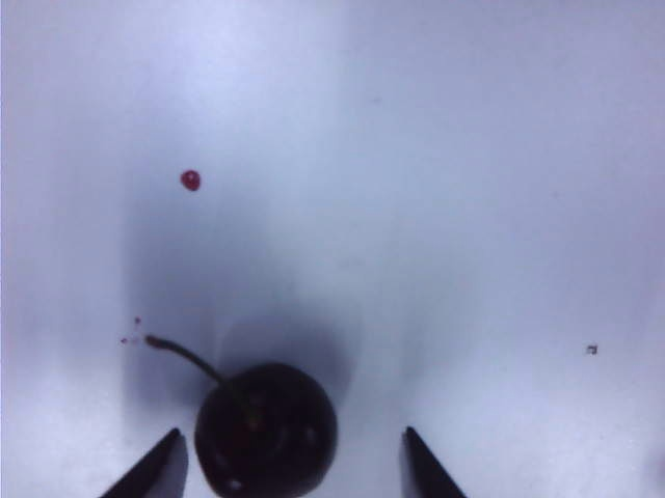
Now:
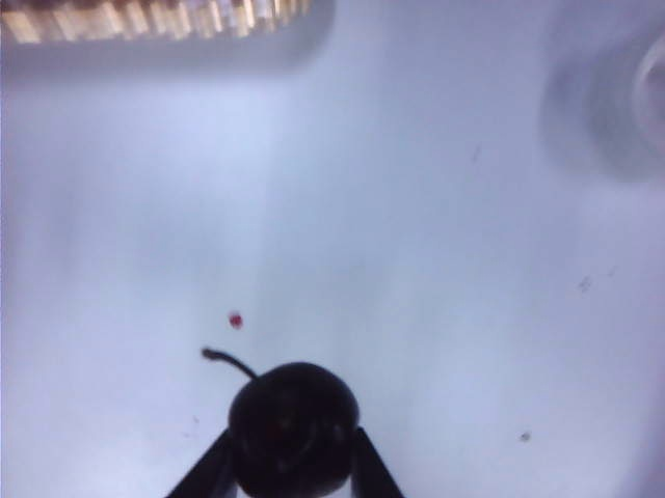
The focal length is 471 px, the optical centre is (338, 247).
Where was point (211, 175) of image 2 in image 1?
out of view
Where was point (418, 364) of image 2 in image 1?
[450, 252]
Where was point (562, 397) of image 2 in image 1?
[641, 300]
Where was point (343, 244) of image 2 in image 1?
[348, 72]
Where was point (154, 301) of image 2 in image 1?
[69, 151]
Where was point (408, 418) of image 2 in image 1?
[435, 325]
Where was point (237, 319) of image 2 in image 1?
[194, 181]
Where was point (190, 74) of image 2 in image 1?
out of view
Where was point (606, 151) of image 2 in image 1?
out of view
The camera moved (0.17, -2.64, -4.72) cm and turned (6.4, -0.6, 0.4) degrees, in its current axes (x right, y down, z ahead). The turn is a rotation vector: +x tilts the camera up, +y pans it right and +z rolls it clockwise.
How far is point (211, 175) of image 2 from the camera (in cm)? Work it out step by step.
Same point in image 1: out of view, so can't triangulate
Depth ≈ 15.2 cm
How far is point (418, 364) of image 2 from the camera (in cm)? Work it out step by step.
Same point in image 1: (450, 252)
Lens distortion: small
With the camera's turn undone = (450, 252) rotated by (-6.4, 0.6, -0.4) degrees = (456, 304)
Parallax in y = 304 - 364 = -60 px
Pixels from centre = 304 - 247 = 57 px
Depth = (focal length × move down - pixels from centre × move ahead) / parallax = (471 × (-2.64) - 57 × (-4.72)) / (-60) = (-1243.44 - (-269.04)) / (-60) = -974.4 / (-60) = 16.2 cm
